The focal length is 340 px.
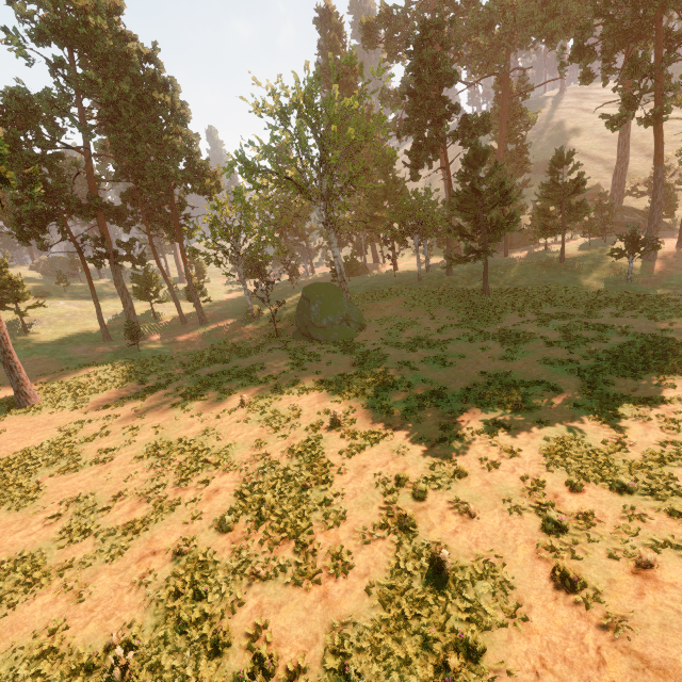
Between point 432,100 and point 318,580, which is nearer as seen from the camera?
point 318,580

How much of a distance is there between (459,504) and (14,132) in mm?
47656

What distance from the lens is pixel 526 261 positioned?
131 ft

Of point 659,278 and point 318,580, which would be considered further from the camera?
point 659,278

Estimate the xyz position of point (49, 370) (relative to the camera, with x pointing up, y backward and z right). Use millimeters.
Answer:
(-2633, -30641, -26188)

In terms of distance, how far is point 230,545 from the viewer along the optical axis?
11.1 m

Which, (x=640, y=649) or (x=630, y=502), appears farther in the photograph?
(x=630, y=502)

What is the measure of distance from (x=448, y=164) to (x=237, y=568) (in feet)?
127

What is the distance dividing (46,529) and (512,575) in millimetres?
16205

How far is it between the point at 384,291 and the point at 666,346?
24333mm

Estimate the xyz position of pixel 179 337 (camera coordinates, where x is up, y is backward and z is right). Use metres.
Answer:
(0.45, -40.97, -19.40)

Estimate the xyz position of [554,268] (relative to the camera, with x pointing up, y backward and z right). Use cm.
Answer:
(799, -3734, 2340)

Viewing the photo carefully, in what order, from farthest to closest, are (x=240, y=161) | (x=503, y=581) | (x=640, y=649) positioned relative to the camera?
(x=240, y=161) > (x=503, y=581) > (x=640, y=649)

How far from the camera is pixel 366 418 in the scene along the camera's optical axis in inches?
692

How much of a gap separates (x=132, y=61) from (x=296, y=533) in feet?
145

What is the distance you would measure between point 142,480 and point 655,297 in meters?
38.6

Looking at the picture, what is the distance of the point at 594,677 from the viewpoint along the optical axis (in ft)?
21.1

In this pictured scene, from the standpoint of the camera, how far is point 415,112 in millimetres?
33625

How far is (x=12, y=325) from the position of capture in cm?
4256

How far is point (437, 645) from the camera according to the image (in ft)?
25.4

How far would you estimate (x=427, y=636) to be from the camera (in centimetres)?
781

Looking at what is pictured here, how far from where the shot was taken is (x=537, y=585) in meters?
8.55

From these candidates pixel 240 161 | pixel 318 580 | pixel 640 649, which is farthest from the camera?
pixel 240 161
